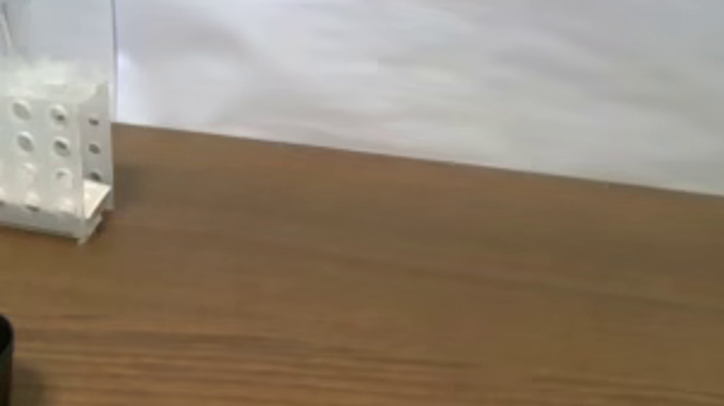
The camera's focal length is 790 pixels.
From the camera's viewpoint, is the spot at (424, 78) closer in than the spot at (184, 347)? No
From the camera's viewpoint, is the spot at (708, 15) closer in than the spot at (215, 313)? No
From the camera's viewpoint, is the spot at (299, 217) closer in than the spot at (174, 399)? No
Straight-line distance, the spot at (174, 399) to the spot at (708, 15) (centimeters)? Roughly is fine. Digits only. 47
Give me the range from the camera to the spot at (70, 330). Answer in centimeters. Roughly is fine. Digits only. 40
